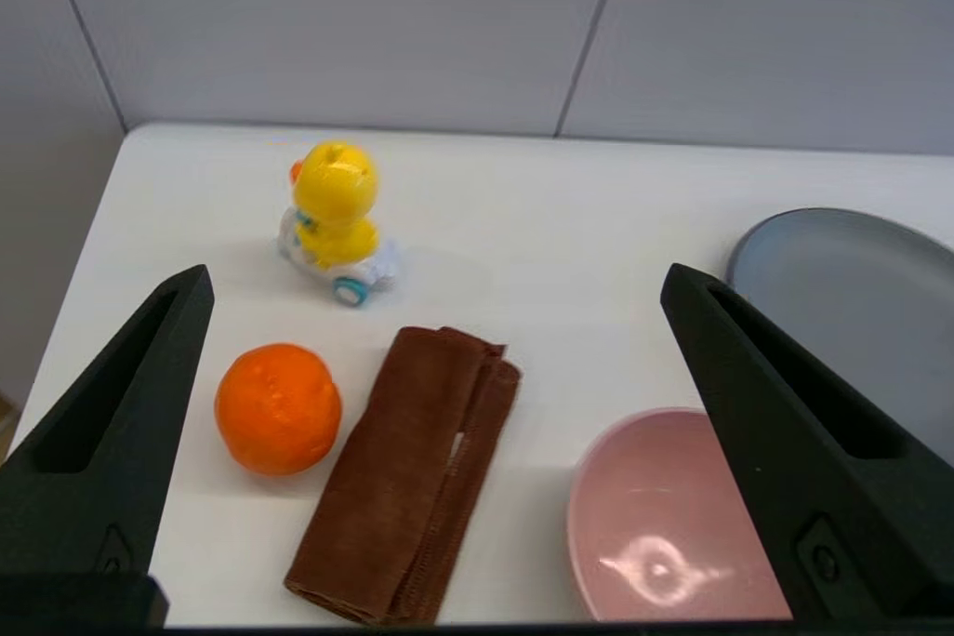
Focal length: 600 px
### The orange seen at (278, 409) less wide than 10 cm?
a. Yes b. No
a

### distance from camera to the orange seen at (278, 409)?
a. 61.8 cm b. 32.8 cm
b

